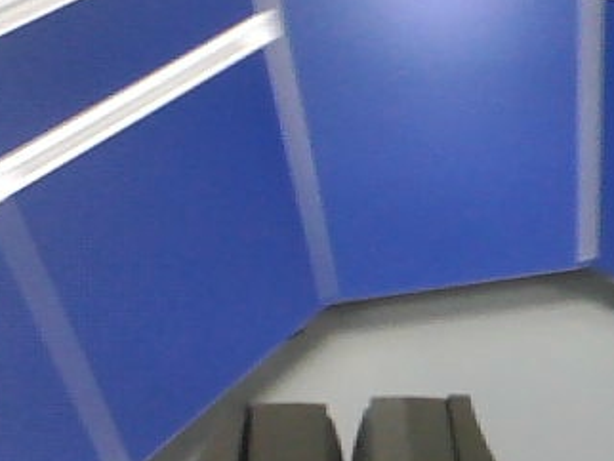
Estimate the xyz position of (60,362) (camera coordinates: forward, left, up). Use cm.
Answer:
(104.0, 26.7, -14.4)

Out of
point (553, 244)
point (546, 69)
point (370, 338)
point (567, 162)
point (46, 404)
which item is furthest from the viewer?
point (370, 338)

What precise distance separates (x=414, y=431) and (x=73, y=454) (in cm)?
105.1

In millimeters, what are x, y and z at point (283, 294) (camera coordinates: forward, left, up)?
(1290, 32, -88)

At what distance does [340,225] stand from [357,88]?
21.4 cm

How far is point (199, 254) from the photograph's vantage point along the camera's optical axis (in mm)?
1149

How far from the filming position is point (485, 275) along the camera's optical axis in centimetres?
134.6

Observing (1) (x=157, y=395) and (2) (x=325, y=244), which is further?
(2) (x=325, y=244)

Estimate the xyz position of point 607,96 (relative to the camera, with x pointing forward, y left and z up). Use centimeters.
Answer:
(114.6, -36.9, 16.5)

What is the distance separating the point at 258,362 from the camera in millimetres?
1294

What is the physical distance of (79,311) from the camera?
1.04m

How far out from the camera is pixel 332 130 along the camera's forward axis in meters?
1.19

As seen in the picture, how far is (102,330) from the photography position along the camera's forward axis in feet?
3.52

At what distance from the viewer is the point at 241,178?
116.3 cm

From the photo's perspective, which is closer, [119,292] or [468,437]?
[468,437]

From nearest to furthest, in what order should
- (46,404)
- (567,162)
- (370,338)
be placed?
(46,404) → (567,162) → (370,338)

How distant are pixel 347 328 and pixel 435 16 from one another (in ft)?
1.71

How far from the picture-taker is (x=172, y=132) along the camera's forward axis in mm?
1060

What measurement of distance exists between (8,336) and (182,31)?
1.208 feet

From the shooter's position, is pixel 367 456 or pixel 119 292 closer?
pixel 367 456

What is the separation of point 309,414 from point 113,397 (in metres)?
1.04

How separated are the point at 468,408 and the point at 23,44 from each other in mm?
849

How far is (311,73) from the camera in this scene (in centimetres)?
114.1
